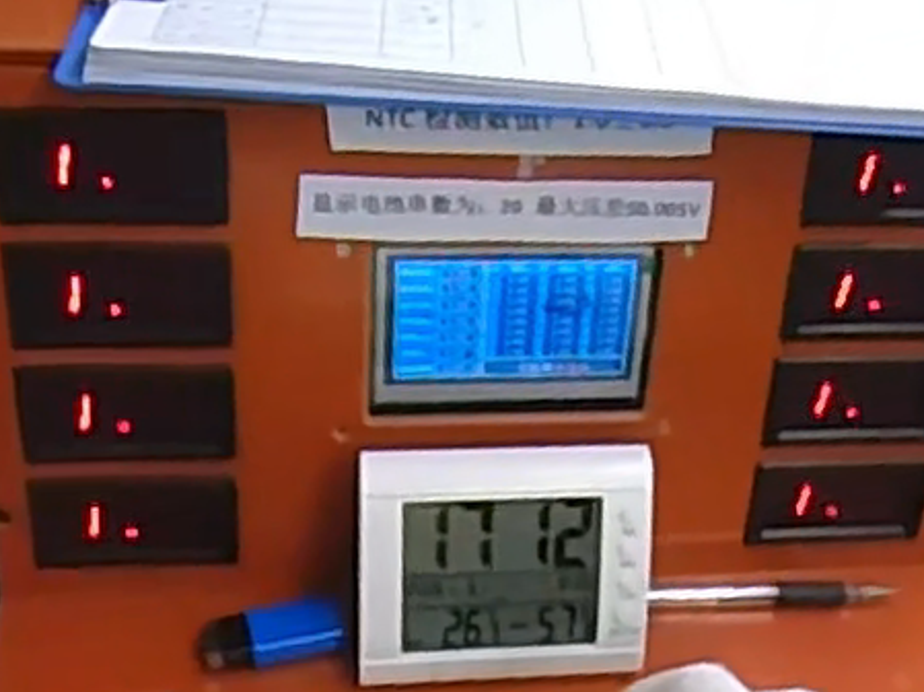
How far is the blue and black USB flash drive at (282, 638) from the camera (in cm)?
53.6
